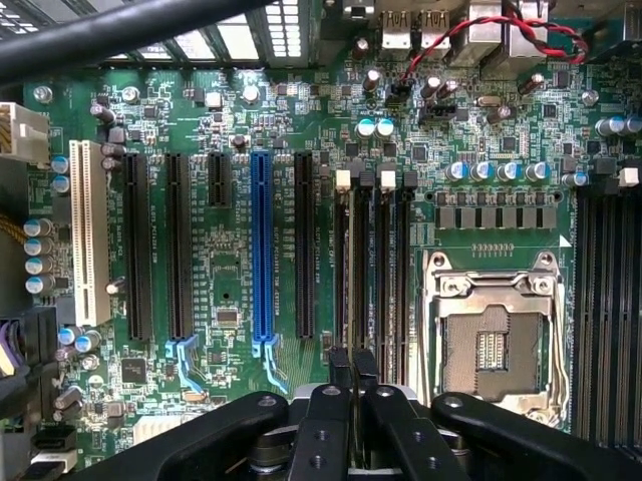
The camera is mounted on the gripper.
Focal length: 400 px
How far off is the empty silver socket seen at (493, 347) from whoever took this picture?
I'd estimate 20.2 centimetres.

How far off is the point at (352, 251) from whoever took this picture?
I'd estimate 19.4 centimetres.

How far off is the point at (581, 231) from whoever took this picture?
I'd estimate 19.9 centimetres.

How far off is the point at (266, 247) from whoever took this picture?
I'd estimate 19.0 centimetres.

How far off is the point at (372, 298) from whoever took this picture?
I'd estimate 19.9 centimetres.

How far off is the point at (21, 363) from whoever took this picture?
I'd estimate 15.6 centimetres.

